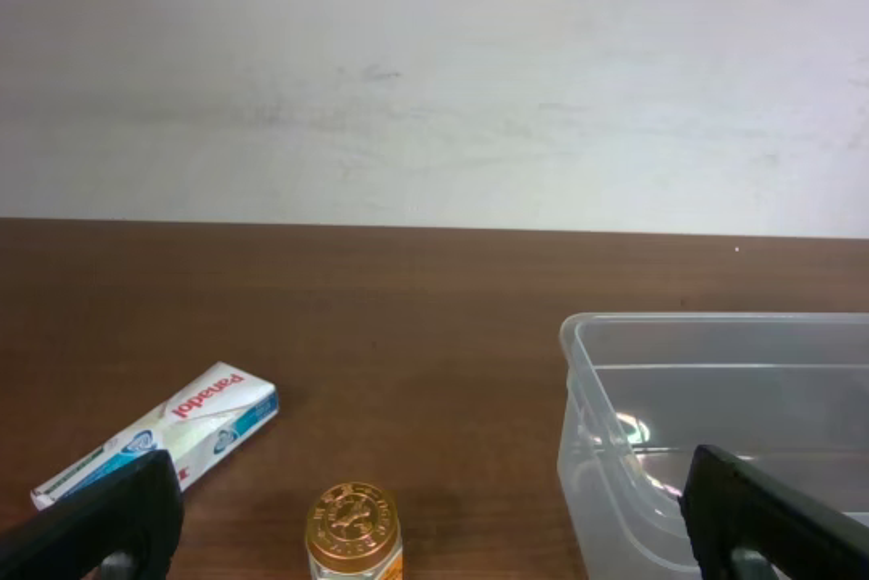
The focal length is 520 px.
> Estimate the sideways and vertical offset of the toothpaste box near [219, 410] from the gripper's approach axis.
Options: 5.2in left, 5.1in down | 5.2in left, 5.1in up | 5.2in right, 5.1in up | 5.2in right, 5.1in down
5.2in left, 5.1in down
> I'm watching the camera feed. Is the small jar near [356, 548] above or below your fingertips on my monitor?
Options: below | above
below
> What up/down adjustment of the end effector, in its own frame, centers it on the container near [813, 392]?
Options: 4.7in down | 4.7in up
4.7in down
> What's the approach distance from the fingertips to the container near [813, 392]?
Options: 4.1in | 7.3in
7.3in
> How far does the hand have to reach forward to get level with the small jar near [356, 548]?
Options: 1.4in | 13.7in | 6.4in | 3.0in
3.0in
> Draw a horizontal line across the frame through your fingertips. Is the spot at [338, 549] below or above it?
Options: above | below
below
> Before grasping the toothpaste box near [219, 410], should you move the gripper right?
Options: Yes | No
No
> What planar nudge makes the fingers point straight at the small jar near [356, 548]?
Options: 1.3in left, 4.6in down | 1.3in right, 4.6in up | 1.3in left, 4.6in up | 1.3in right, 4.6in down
1.3in left, 4.6in down
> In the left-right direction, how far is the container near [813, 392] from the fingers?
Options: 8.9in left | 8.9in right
8.9in right
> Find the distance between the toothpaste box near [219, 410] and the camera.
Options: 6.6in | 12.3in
12.3in
